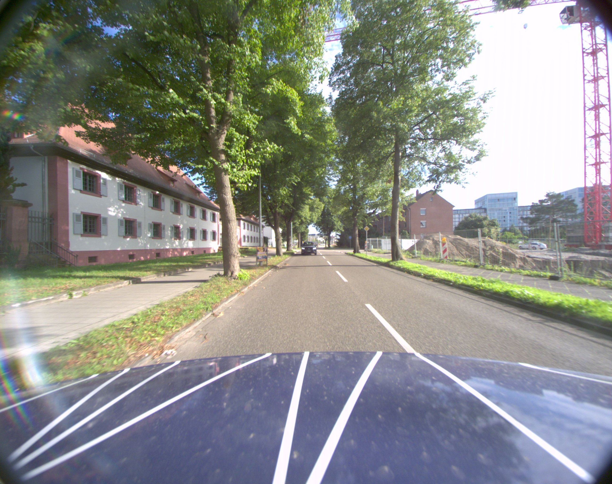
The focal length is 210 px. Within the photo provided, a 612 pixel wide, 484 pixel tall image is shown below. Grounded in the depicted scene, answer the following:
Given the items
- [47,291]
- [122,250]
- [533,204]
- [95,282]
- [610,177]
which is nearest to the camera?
[47,291]

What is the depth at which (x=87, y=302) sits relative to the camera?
580 cm

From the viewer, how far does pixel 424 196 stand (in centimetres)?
4692

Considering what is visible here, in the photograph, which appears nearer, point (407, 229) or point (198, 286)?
point (198, 286)

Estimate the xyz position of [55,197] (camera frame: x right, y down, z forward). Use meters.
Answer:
(-15.20, -2.83, 12.99)

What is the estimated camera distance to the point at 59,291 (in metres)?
6.09

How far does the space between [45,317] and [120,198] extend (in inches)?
650

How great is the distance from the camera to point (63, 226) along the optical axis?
43.5 feet

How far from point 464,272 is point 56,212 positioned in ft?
75.3

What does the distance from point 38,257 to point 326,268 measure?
16.3m

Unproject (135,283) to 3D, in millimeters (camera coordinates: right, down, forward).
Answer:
(-6222, 1431, 7795)

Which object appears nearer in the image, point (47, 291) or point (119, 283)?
point (47, 291)

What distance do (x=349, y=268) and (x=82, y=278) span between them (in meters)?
11.9

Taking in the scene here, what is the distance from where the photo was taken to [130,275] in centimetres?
897

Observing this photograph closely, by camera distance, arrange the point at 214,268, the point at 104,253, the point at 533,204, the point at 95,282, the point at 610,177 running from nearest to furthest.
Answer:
the point at 95,282 → the point at 214,268 → the point at 104,253 → the point at 610,177 → the point at 533,204

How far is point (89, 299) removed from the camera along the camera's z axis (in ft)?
20.1

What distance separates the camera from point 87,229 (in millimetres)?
14936

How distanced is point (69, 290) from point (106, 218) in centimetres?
1303

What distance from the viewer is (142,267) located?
38.1 ft

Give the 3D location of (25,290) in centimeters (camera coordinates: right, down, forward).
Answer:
(-785, 129, 599)

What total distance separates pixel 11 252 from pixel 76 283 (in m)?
8.34

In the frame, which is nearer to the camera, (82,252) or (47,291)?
(47,291)

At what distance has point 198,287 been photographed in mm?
7516
